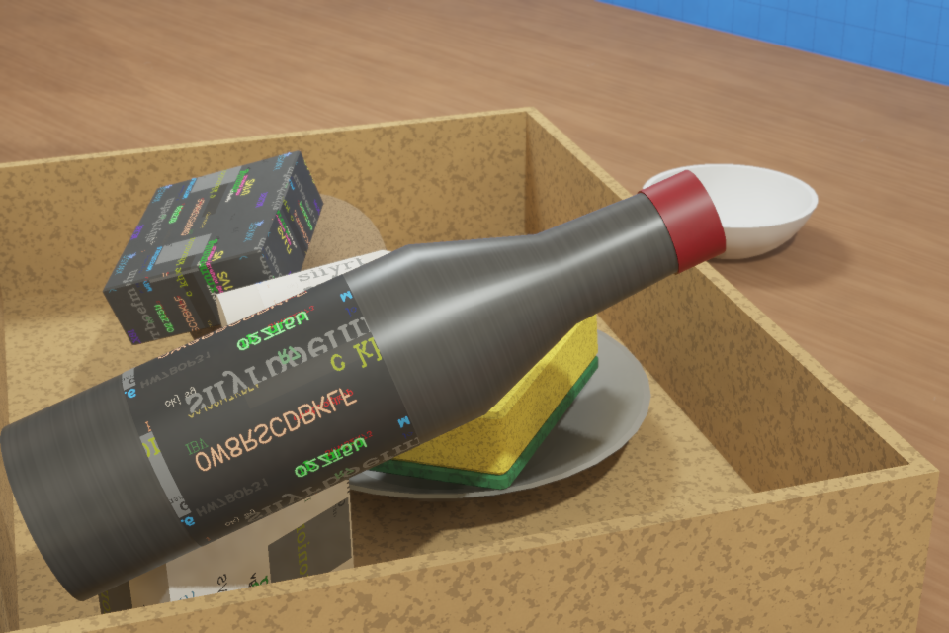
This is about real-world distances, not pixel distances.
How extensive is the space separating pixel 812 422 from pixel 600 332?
15.2 centimetres

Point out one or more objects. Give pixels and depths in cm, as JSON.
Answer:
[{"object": "bottle", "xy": [326, 384], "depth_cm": 44.3}]

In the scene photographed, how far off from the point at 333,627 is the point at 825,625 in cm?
16.9

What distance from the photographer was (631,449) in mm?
631

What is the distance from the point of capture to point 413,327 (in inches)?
17.58

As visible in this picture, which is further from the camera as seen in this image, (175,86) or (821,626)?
(175,86)

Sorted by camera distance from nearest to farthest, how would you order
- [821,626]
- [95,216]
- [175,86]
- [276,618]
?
[276,618] < [821,626] < [95,216] < [175,86]

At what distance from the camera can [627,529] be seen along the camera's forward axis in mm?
450

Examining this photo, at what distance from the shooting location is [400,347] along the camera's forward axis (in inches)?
17.55

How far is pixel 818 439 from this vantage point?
54.1 centimetres

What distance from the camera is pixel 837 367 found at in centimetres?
70.2

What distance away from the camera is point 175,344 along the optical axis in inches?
28.52

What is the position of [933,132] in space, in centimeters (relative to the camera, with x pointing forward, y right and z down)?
(100.5, 31.1, -12.5)

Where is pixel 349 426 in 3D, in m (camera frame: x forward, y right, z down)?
(0.447, -0.038, 0.033)

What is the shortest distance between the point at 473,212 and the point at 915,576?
0.40m

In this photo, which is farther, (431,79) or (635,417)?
(431,79)

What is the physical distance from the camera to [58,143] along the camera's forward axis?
1003 mm

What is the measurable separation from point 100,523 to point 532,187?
432 millimetres
